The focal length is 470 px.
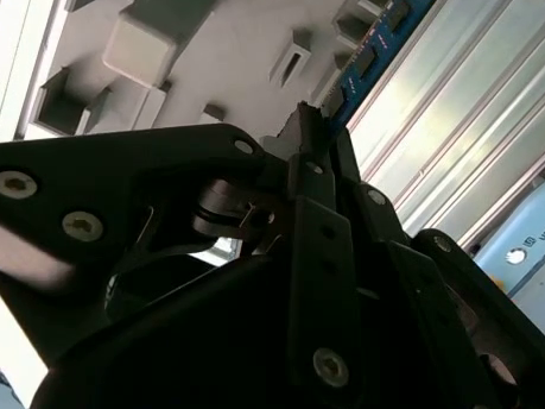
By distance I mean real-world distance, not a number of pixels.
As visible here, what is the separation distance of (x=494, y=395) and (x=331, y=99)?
10.5 cm

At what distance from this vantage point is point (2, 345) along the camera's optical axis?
0.248 feet

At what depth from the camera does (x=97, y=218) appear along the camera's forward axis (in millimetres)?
79

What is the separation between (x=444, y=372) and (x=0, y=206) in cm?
7.4

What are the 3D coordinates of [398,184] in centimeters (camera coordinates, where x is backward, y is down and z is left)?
(-40.8, -1.7, -11.0)

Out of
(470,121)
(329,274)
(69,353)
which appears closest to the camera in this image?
(69,353)

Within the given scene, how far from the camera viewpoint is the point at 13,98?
0.38 meters

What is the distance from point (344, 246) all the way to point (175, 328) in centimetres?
3.9

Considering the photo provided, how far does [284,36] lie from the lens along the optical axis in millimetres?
333

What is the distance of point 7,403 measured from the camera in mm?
1788

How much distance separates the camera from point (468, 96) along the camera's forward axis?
0.36m

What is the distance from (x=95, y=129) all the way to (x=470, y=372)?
0.36 metres

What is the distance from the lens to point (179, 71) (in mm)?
351

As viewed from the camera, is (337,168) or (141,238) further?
(337,168)

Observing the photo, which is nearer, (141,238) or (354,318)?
(354,318)

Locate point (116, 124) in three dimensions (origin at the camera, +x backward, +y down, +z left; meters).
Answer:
(-0.380, -0.065, 0.126)

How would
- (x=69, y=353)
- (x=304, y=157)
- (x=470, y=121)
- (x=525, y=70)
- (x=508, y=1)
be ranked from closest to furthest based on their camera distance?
(x=69, y=353) < (x=304, y=157) < (x=508, y=1) < (x=525, y=70) < (x=470, y=121)

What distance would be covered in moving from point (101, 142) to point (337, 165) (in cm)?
7.1

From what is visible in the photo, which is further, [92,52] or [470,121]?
[470,121]

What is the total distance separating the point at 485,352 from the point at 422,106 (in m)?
0.29

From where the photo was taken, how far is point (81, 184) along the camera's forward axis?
3.27 inches

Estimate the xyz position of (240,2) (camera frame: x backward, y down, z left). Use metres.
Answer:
(-0.321, -0.141, 0.022)

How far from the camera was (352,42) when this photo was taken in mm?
294
